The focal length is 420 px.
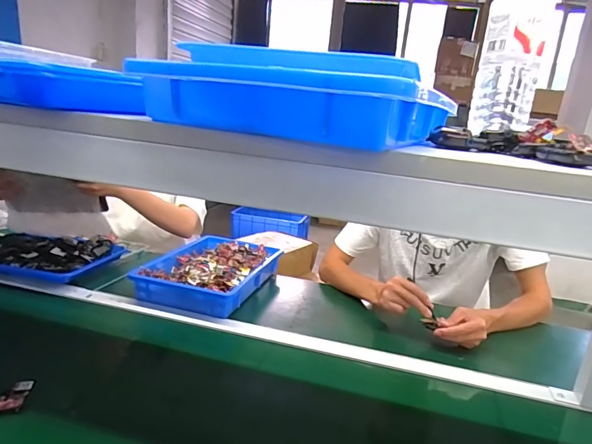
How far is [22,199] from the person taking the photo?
103.1cm

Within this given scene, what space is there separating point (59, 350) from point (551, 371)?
101.6 cm

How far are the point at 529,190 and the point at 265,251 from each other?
904 mm

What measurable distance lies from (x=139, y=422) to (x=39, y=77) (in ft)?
3.285

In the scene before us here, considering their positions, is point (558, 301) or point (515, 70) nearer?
point (515, 70)

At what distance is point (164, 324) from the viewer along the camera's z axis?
3.428 ft

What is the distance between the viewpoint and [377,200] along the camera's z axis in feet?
1.002

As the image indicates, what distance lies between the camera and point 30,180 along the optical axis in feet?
3.280

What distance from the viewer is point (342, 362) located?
44.54 inches

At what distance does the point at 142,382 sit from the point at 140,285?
1.125ft

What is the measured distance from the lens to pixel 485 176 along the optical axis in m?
0.277

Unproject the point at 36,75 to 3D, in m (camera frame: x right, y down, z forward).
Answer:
(-0.188, -0.106, 0.312)

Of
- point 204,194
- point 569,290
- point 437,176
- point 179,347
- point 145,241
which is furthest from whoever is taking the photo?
point 569,290

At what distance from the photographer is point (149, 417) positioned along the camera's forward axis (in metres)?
1.086

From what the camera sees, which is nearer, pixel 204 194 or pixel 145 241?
pixel 204 194

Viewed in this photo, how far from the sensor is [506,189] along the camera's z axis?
0.899 feet

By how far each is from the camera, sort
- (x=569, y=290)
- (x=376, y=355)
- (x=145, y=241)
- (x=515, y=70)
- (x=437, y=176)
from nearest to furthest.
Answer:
1. (x=437, y=176)
2. (x=515, y=70)
3. (x=376, y=355)
4. (x=145, y=241)
5. (x=569, y=290)

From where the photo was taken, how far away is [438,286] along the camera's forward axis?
1.049 m

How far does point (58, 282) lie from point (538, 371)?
3.474 ft

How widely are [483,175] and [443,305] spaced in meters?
0.874

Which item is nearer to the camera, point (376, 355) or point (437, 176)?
point (437, 176)

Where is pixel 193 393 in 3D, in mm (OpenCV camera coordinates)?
(-285, 478, 1157)

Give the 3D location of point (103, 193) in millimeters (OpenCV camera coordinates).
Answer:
(-446, -65, 985)
